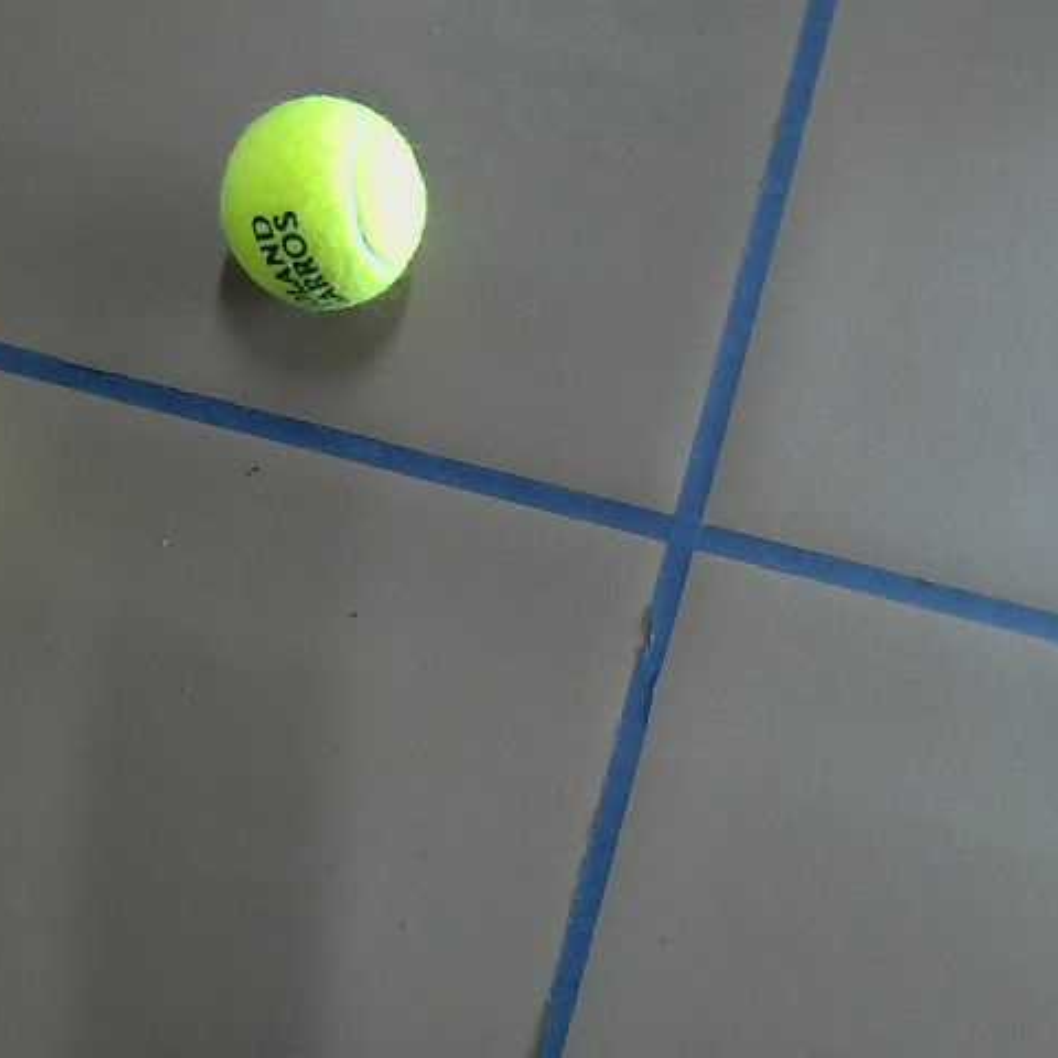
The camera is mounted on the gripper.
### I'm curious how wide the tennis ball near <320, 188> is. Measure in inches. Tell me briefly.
roughly 2.6 in

